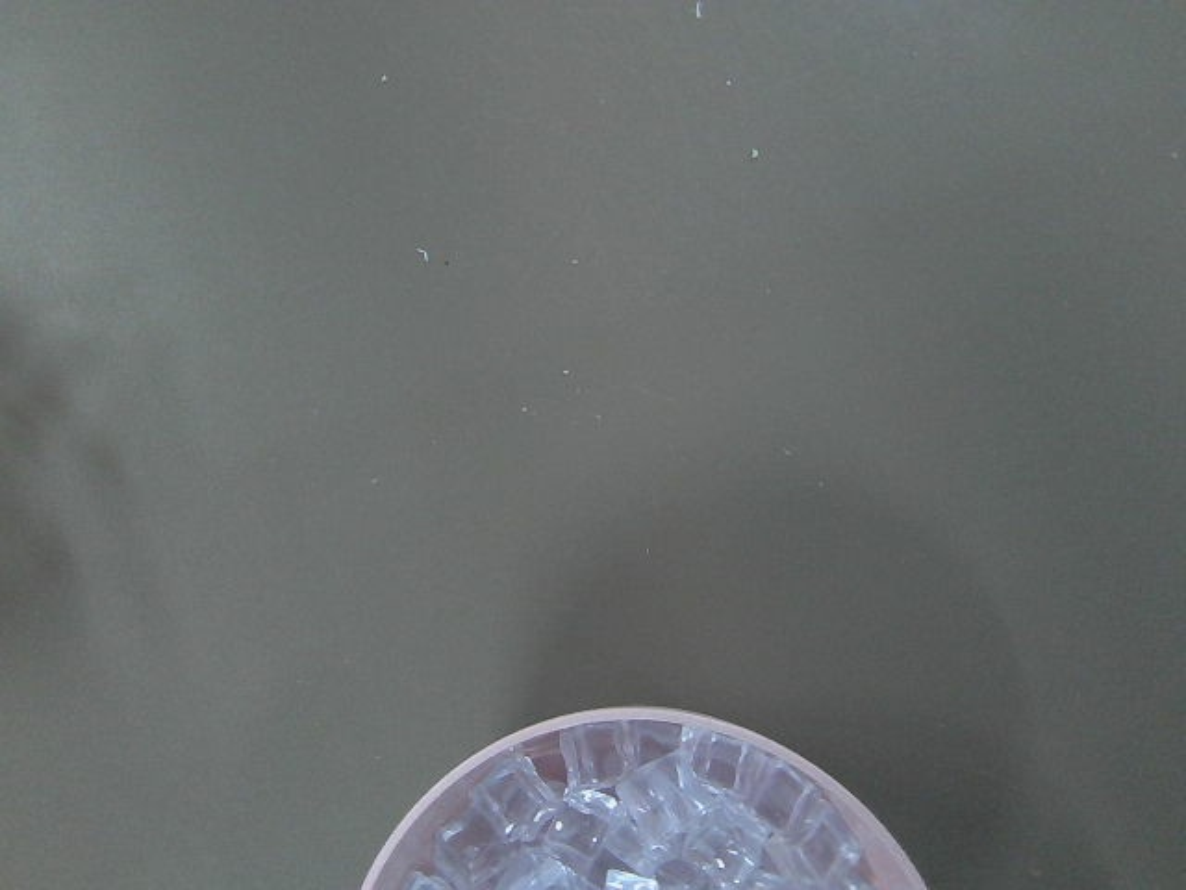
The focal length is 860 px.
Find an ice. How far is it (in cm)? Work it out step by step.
Pixel: (599, 755)
Endpoints: (565, 761), (629, 750)
Span in the image = sqrt((629 - 565)**2 + (761 - 750)**2) = 65 px
True span ~ 2.3 cm
Distance from the camera = focal length * true span / span in the image = 860 * 2.3 / 65 = 30.4 cm
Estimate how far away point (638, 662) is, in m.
0.37
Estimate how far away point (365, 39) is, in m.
0.40
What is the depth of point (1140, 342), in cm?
35.8
